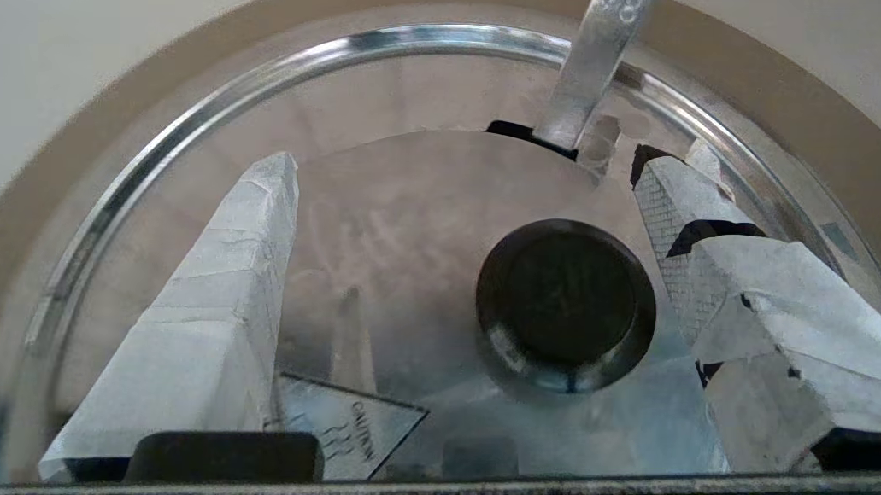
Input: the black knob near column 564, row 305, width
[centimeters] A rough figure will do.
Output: 5 centimeters.
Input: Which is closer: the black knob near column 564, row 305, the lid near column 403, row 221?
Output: The black knob.
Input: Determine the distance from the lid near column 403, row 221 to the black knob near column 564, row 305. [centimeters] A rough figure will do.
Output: 6 centimeters.
